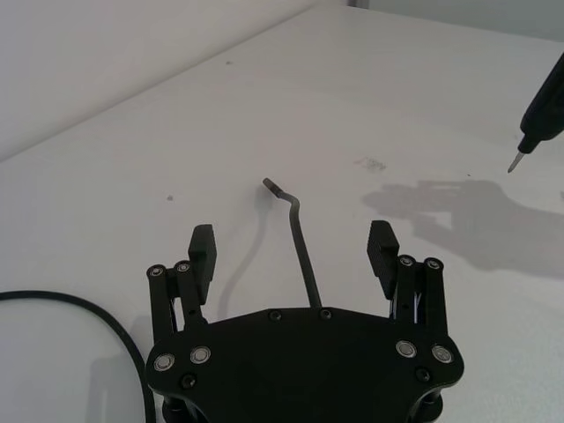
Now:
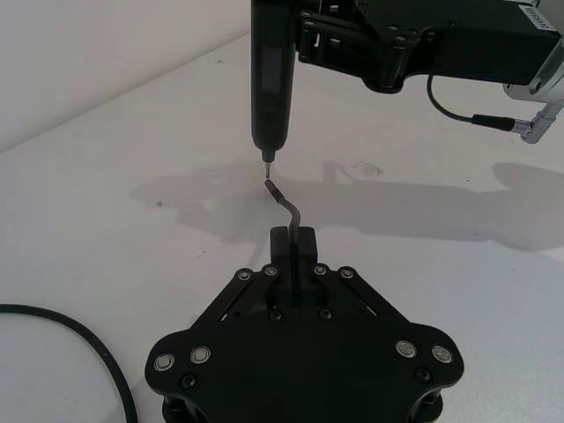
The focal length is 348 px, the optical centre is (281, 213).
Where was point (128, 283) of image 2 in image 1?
[140, 269]
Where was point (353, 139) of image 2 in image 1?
[358, 136]
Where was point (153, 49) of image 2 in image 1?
[167, 51]
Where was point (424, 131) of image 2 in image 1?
[427, 128]
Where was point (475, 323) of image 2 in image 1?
[469, 311]
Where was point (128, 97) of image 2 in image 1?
[142, 97]
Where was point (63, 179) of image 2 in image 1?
[81, 174]
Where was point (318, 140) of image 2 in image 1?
[323, 137]
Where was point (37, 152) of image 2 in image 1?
[57, 149]
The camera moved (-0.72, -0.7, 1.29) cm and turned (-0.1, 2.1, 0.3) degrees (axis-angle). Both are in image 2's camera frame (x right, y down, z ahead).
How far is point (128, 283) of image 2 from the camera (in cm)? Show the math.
In image 1: (140, 269)
Lens distortion: small
Corrected for the turn = (140, 269) rotated by (0.1, -2.1, -0.3) degrees = (125, 270)
Parallax in y = 270 - 283 = -13 px
Pixels from centre = 270 - 213 = 57 px
Depth = (focal length * move down - pixels from centre * move ahead) / parallax = (348 * (-0.7) - 57 * 1.29) / (-13) = (-243.6 - 73.53) / (-13) = -317.13 / (-13) = 24.4 cm
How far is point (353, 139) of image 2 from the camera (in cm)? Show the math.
In image 1: (358, 136)
Lens distortion: small
Corrected for the turn = (358, 136) rotated by (0.1, -2.1, -0.3) degrees = (344, 136)
Parallax in x = 344 - 353 = -9 px, too small to triangulate
Depth: about 35.8 cm
